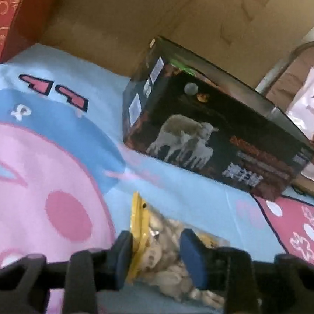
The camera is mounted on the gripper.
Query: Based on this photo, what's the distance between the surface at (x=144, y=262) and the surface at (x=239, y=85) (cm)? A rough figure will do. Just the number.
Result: 28
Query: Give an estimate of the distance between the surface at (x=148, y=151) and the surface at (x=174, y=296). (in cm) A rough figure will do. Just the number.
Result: 13
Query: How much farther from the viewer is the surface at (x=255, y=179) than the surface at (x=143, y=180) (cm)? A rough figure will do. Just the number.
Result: 6
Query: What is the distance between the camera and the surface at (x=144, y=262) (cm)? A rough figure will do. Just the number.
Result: 13
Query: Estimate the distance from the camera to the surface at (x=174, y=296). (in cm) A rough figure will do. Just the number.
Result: 14
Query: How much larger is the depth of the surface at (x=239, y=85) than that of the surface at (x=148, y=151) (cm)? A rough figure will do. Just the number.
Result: 10
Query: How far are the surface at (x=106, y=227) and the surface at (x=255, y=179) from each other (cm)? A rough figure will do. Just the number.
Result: 18
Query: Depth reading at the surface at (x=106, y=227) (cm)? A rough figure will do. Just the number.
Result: 16
